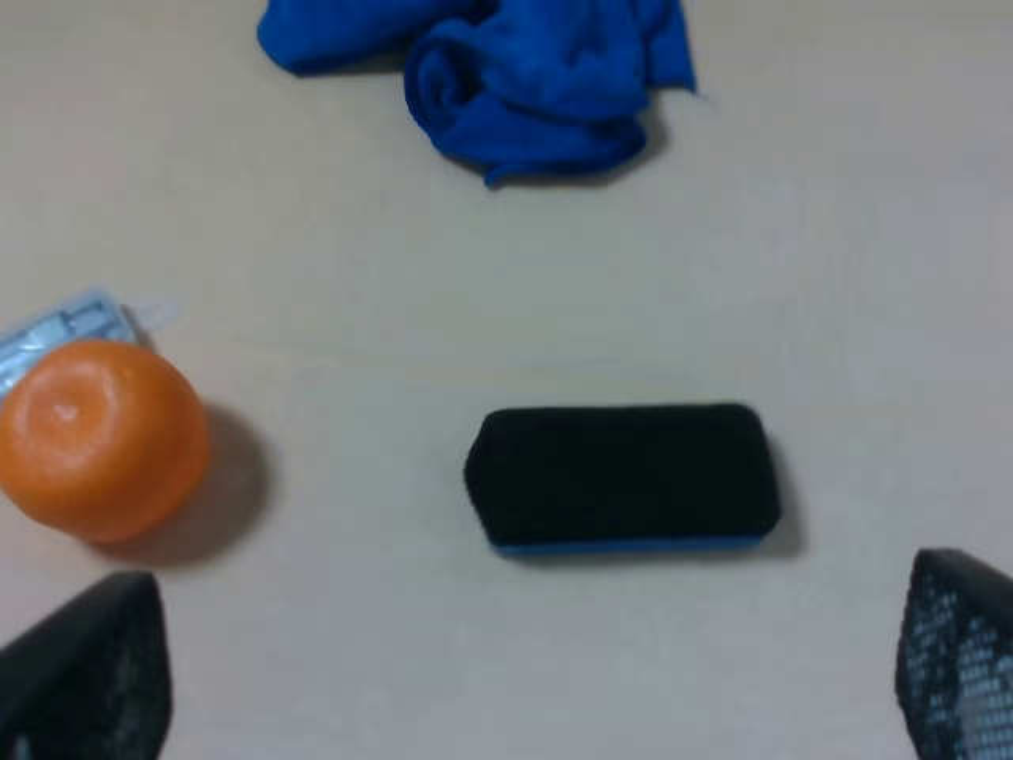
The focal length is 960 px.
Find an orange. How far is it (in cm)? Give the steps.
Pixel: (103, 426)
Endpoints: (30, 371), (171, 512)
Size in pixels = √((171 − 30)² + (512 − 371)²) = 199 px
True size ≈ 7.2 cm
Distance from the camera = focal length × true size / size in pixels = 960 × 7.2 / 199 = 34.7 cm
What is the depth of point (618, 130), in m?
0.46
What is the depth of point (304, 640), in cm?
36.8
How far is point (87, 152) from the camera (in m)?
0.47
